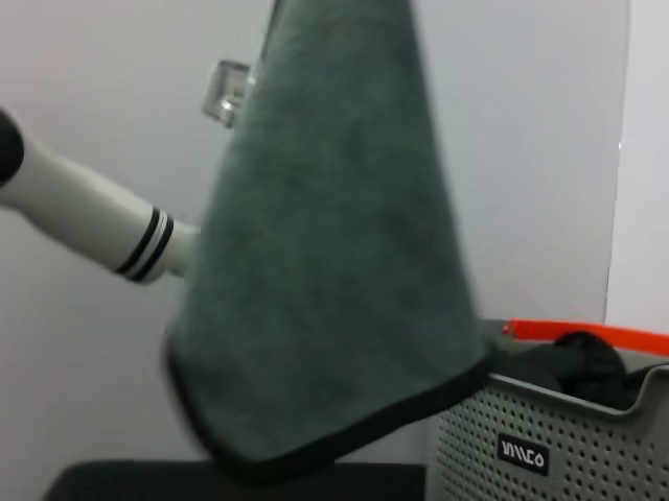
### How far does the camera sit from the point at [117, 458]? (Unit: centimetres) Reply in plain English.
The point at [117, 458] is at a depth of 73.5 cm.

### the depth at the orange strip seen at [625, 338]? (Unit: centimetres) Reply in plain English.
The orange strip seen at [625, 338] appears at a camera distance of 75.6 cm.

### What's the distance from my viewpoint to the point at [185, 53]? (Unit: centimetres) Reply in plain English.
The distance between the lens and the point at [185, 53] is 74.3 cm.

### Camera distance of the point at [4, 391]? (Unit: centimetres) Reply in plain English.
In camera coordinates, the point at [4, 391] has a depth of 71.1 cm.

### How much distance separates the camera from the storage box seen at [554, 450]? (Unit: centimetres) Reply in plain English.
The camera is separated from the storage box seen at [554, 450] by 48.9 cm.

